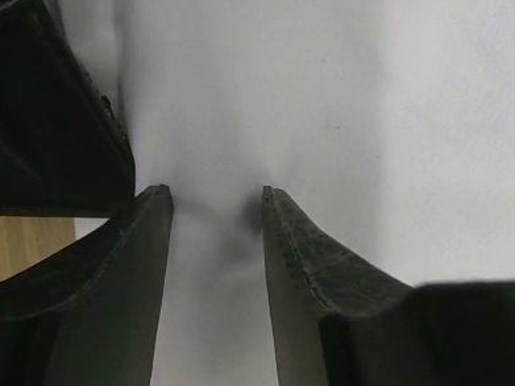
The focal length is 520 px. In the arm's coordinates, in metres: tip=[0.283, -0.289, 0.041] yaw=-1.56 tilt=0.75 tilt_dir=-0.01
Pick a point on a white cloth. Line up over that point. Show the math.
White cloth: pixel (385, 20)
Going straight down, the gripper lands at: (215, 195)
Offset right in the picture ≈ 0.050 m
Offset up in the picture ≈ 0.049 m
Picture right, in the arm's axes = (cos(yaw), sin(yaw)) = (cos(-1.56), sin(-1.56)) = (0.011, -1.000)
Picture up, in the arm's axes = (-sin(yaw), cos(yaw)) = (1.000, 0.011)
Move = offset right × picture right + offset up × picture up = 0.050 × (0.011, -1.000) + 0.049 × (1.000, 0.011) = (0.050, -0.049) m
Target = tip + move = (0.283, -0.289) + (0.050, -0.049) = (0.333, -0.338) m
Distance to move = √(0.050² + (-0.049)²) = 0.070 m
Lined up to begin with (within 0.02 m)? 0.070 ≥ 0.02, so no
